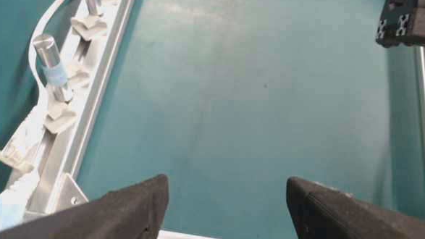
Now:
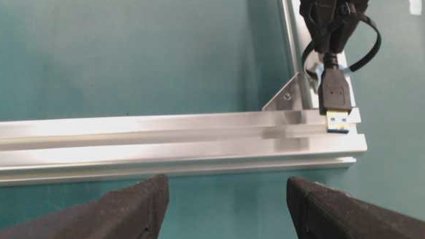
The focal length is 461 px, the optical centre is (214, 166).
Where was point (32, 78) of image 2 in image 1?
[172, 184]
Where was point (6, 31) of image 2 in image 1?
[154, 133]
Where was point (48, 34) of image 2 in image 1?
[193, 142]
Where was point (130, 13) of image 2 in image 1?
[273, 134]
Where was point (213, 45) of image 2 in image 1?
[352, 180]
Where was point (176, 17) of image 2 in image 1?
[317, 145]
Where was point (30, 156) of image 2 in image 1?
out of view
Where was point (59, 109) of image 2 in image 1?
[192, 220]
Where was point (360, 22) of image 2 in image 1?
out of view
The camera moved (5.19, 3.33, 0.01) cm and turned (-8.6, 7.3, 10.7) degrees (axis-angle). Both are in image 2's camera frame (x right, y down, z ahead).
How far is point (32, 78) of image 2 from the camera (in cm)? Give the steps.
Same point in image 1: (172, 184)
Lens distortion: small
With the camera's turn undone = (172, 184) rotated by (8.6, -7.3, -10.7) degrees = (109, 128)
Disparity in x = 109 - 32 = 77 px
Pixels from centre = 109 - 214 = -105 px
Depth = (focal length * move right - pixels from centre * move ahead) / disparity = (461 * 5.19 - (-105) * 0.01) / 77 = (2392.59 - (-1.05)) / 77 = 2393.64 / 77 = 31.1 cm
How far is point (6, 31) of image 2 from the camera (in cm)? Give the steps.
Same point in image 1: (154, 133)
Lens distortion: small
With the camera's turn undone = (154, 133) rotated by (8.6, -7.3, -10.7) degrees = (79, 79)
Disparity in x = 79 - 6 = 73 px
Pixels from centre = 79 - 214 = -135 px
Depth = (focal length * move right - pixels from centre * move ahead) / disparity = (461 * 5.19 - (-135) * 0.01) / 73 = (2392.59 - (-1.35)) / 73 = 2393.94 / 73 = 32.8 cm
